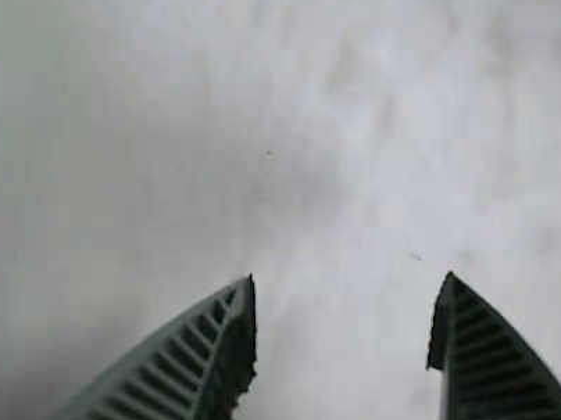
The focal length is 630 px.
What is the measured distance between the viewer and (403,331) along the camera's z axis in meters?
0.149

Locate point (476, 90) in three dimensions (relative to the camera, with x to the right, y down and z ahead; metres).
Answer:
(0.044, -0.027, 0.140)

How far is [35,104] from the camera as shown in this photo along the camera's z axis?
15.0 cm

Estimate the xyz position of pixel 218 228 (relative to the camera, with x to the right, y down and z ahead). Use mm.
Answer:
(-15, 4, 150)

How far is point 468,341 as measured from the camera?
0.371ft

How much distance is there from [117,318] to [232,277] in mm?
30

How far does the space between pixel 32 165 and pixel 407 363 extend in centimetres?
10.1

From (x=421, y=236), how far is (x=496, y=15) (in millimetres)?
52

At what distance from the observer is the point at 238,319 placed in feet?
0.373

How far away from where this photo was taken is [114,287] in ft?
0.505

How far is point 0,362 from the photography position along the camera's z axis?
160 mm

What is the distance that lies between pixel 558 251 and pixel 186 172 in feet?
0.285

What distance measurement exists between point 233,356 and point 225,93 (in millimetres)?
63

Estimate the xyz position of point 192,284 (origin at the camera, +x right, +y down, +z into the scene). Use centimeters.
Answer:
(-2.1, 1.8, 15.2)

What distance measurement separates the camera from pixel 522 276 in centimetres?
14.5

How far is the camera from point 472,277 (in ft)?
0.480

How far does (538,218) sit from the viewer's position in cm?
14.3

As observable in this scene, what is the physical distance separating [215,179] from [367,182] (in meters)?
0.035
